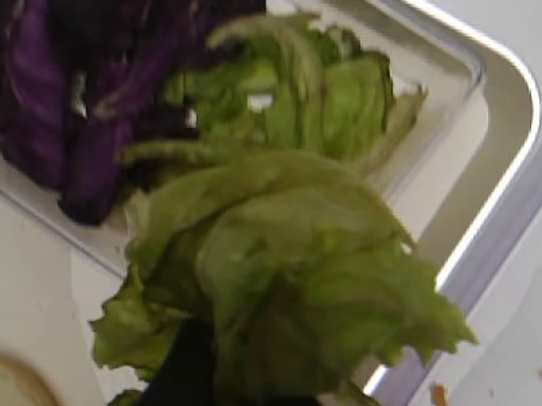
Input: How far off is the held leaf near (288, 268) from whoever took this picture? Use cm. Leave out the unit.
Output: 9.6
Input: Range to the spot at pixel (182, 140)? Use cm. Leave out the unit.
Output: 25.4
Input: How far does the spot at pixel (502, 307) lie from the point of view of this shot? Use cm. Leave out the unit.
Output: 27.4
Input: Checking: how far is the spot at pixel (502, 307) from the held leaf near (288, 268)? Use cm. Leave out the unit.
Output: 20.1
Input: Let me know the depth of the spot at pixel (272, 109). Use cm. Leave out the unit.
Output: 25.3
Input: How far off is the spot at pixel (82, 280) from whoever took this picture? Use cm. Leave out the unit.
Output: 27.0
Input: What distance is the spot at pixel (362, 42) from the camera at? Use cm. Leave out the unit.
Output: 25.9
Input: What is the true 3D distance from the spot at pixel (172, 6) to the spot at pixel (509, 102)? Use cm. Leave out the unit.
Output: 13.3
